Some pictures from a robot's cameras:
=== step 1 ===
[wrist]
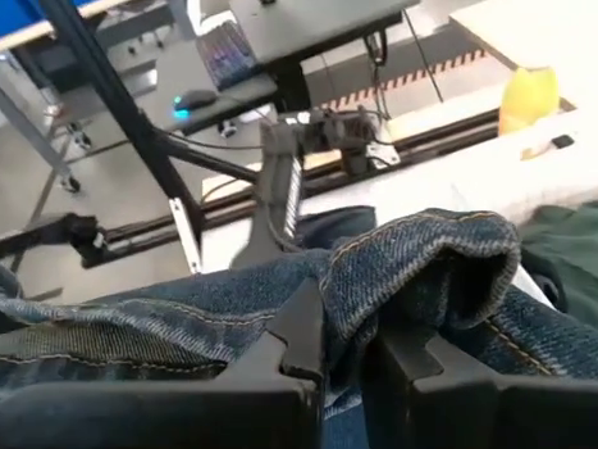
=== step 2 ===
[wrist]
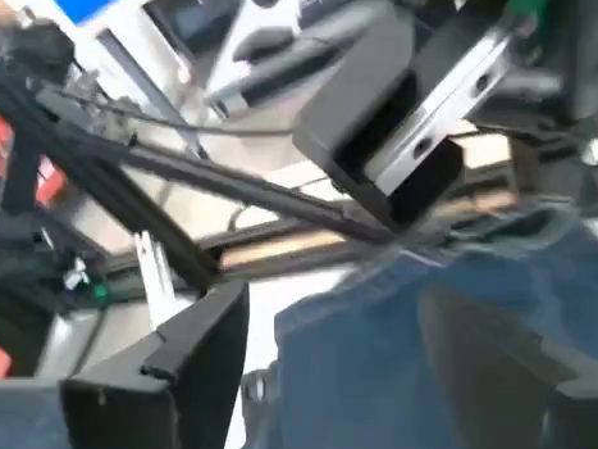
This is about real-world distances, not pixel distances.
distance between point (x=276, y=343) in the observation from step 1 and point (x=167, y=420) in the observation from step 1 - 0.036 metres.
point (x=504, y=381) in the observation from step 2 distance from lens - 0.070 metres.
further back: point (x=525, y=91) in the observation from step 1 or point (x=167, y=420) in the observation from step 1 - Point (x=525, y=91) in the observation from step 1.
